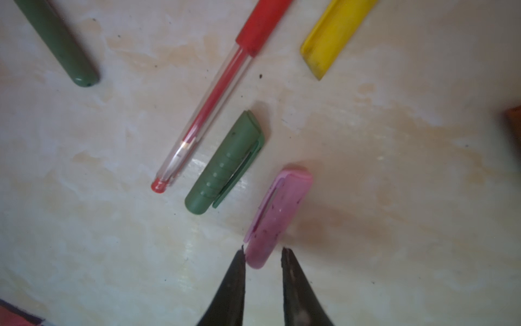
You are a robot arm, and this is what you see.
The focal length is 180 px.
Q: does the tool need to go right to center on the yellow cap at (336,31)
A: Yep
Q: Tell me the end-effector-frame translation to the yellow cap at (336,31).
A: Right by 2.8 cm, then up by 9.5 cm, then forward by 1.8 cm
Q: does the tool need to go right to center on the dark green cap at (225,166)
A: Nope
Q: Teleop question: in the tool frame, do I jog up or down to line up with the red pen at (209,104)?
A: Up
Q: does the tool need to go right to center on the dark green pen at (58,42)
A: Nope
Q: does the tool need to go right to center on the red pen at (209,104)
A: Nope
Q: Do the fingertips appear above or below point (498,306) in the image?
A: Above
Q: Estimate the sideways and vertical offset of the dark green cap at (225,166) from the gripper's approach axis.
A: Left by 1.7 cm, then up by 4.3 cm
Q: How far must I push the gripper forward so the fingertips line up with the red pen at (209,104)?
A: 3.0 cm
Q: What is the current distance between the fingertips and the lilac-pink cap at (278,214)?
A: 2.5 cm
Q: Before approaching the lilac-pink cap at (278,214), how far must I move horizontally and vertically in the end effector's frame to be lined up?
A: Right by 0.9 cm, then up by 2.2 cm
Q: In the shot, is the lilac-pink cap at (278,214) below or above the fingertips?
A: Above
